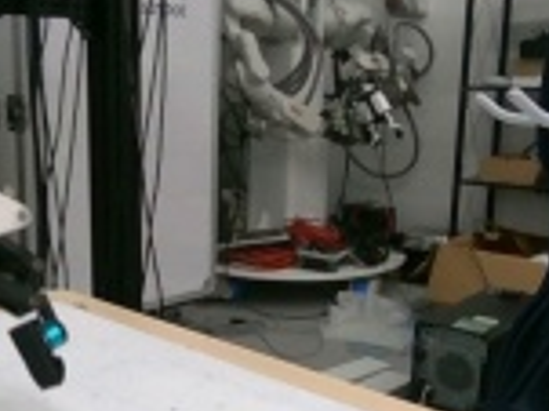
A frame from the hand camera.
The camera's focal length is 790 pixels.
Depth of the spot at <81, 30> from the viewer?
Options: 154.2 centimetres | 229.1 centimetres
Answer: 154.2 centimetres
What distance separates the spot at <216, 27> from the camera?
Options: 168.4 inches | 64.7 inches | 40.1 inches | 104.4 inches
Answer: 104.4 inches
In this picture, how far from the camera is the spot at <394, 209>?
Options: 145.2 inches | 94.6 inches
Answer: 145.2 inches
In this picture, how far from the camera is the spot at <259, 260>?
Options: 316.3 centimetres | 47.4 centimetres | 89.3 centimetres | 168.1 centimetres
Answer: 316.3 centimetres
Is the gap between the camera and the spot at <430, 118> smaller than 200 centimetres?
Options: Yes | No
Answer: No
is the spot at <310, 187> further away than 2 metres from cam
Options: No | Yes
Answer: Yes
